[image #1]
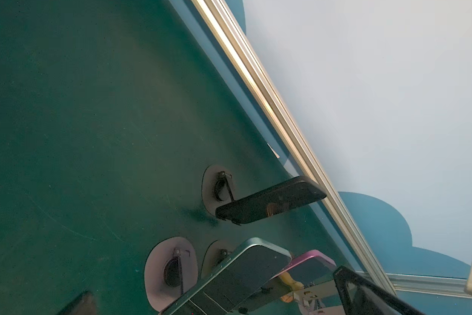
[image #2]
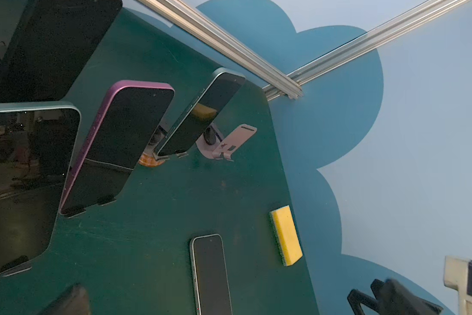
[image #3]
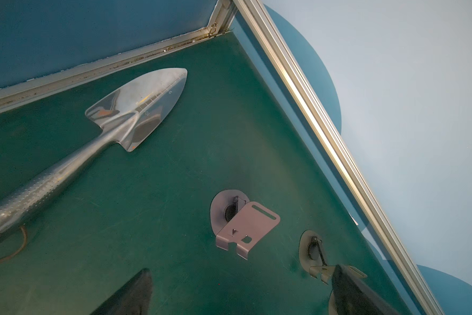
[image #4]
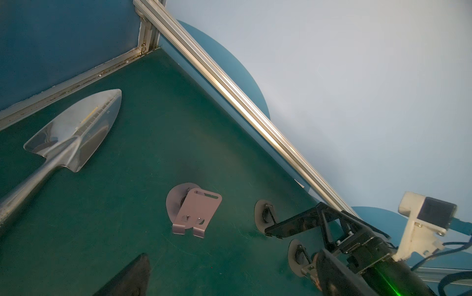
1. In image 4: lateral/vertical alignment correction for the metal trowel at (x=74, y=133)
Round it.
23 centimeters left / 2 centimeters up
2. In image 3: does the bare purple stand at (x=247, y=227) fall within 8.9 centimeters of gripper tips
no
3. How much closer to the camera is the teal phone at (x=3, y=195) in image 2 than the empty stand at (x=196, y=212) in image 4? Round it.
9 centimeters
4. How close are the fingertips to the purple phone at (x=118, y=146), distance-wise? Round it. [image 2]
about 20 centimeters
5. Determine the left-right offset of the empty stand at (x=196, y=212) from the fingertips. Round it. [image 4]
6 centimeters left
